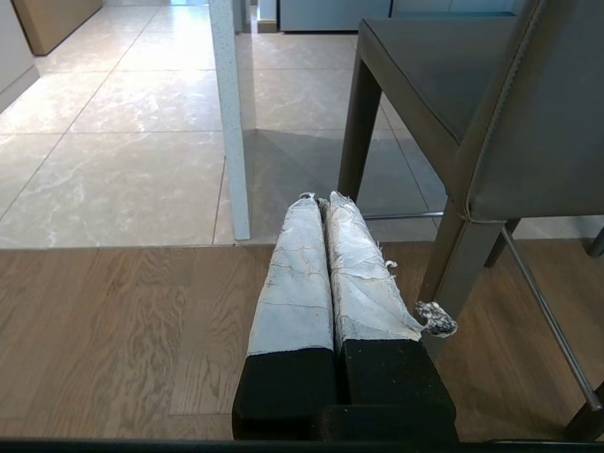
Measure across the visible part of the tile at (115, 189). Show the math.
True size ≈ 57.5 cm
Edge pixels: (22, 191), (218, 188)
Size in the image = √((218 − 22)² + (191 − 188)²) = 196 px
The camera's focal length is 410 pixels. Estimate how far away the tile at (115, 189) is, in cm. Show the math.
Depth = focal length × true size ÷ size in the image = 410 × 57.5 ÷ 196 = 120.3 cm
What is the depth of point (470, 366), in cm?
81.9
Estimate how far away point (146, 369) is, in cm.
80.6
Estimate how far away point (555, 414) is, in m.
0.753
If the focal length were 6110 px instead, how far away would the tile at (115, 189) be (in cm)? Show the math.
Depth = focal length × true size ÷ size in the image = 6110 × 57.5 ÷ 196 = 1792.5 cm
